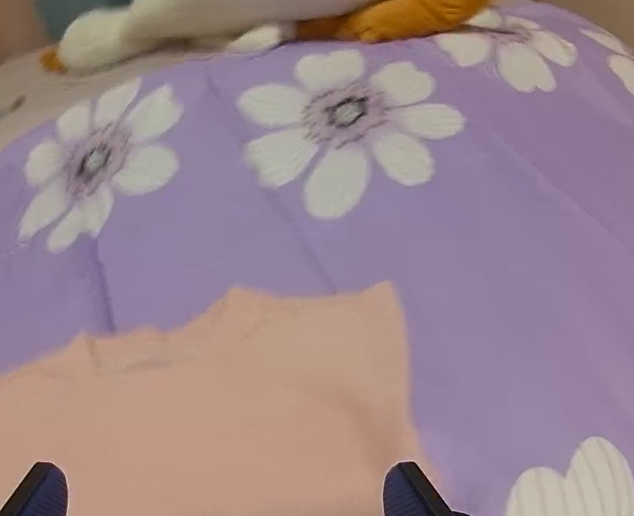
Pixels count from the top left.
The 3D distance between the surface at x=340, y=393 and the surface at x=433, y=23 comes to 20.8 inches.
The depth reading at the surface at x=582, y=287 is 11.9 inches.
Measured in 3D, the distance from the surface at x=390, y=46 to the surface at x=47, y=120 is 18.7 inches.
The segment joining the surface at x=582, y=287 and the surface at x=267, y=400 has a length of 9.7 inches.
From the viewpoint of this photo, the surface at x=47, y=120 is 21.2 inches away.
